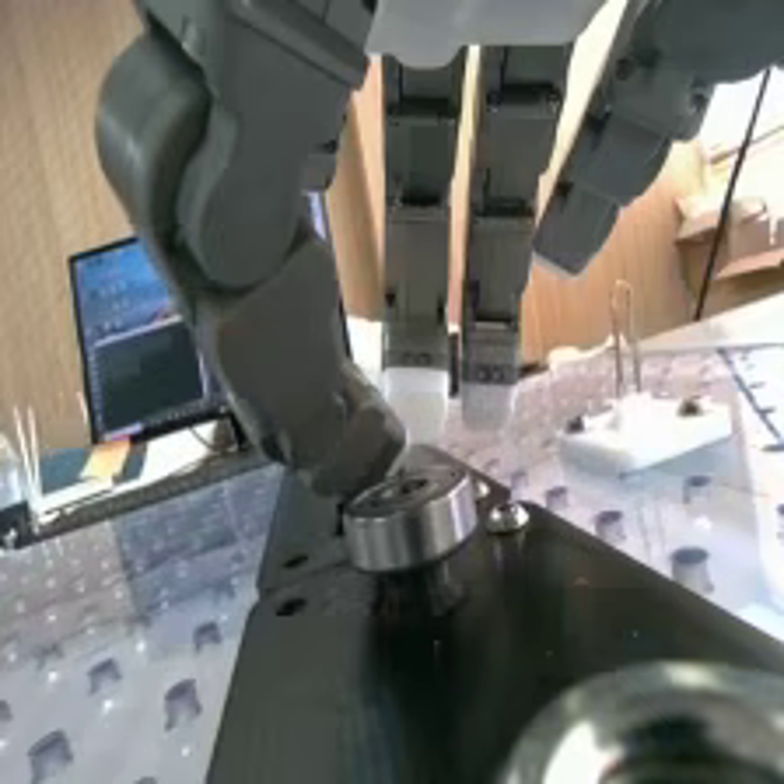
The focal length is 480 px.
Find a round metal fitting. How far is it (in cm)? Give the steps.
Position in the image: (414, 519)
Edge pixels: (349, 540), (475, 498)
Size in the image = sqrt((475 - 349)**2 + (540 - 498)**2) = 133 px
Actual size ~ 2.2 cm
Distance from the camera = focal length * actual size / size in the image = 480 * 2.2 / 133 = 7.9 cm
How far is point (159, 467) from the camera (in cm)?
128.5
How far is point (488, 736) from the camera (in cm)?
5.4
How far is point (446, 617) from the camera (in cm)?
8.0
